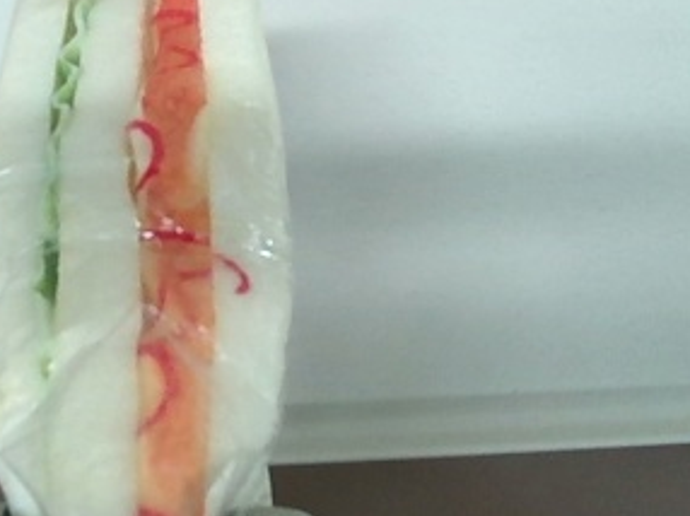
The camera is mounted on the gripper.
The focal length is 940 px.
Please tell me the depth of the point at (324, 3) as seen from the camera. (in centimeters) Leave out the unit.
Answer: 31.4
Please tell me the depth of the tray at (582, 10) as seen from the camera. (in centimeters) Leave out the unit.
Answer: 32.7
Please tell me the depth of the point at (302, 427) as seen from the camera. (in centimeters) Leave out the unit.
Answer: 36.1
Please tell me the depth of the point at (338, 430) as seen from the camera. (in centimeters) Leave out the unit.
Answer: 36.4
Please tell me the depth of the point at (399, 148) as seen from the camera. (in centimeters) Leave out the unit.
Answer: 33.3
